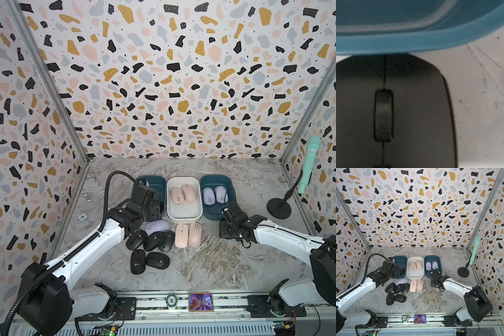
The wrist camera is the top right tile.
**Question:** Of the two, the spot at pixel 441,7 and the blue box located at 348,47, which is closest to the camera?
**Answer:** The blue box located at 348,47 is in front.

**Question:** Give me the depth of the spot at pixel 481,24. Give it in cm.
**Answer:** Roughly 6.8 cm.

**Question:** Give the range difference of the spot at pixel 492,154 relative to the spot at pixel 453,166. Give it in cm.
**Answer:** By about 6.6 cm.

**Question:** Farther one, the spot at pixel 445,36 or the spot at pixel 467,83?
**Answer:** The spot at pixel 467,83 is further away.

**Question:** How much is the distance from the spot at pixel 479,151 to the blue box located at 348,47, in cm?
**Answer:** Approximately 11.2 cm.

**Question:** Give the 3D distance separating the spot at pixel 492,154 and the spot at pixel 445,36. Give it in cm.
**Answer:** Just about 10.2 cm.

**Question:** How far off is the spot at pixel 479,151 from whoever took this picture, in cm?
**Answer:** Its depth is about 14.3 cm.

